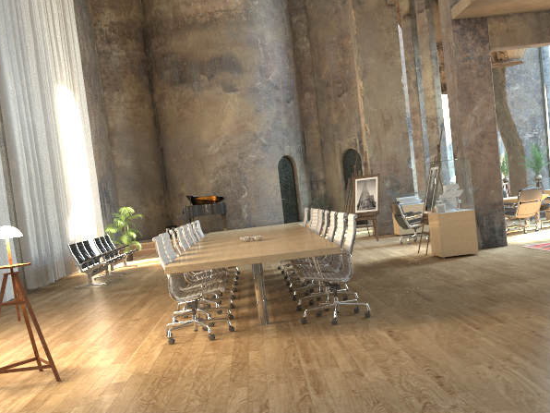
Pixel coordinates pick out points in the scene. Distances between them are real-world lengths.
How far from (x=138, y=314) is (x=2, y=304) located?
366cm

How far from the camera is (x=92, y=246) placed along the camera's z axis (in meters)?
21.2

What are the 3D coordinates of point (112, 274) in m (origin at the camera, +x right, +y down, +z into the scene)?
(-3.37, 1.43, 17.02)

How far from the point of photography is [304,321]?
793 centimetres

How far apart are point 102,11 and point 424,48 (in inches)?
473

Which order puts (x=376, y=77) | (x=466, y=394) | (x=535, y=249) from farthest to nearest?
(x=376, y=77), (x=535, y=249), (x=466, y=394)

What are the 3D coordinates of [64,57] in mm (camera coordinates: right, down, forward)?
(-5177, -3632, 20729)

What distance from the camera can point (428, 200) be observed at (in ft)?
135

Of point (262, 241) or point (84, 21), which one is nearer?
point (262, 241)

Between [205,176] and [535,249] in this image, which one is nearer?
[535,249]

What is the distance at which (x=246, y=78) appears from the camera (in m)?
27.0

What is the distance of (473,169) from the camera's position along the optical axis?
13.6 m

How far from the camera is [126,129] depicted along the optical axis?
89.8 ft

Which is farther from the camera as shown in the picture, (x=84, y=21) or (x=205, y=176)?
(x=205, y=176)

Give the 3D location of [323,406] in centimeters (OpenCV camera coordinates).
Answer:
(29, 119, 478)

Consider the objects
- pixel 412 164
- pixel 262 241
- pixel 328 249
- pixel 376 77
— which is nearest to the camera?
pixel 328 249

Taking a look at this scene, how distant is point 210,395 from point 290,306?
400cm

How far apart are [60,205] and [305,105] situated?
42.1 ft

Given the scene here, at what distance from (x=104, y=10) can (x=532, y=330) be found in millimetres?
23404

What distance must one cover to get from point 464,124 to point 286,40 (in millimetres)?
15423

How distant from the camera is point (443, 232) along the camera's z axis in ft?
41.6

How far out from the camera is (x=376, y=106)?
809 inches

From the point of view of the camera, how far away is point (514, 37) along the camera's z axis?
44.7 feet
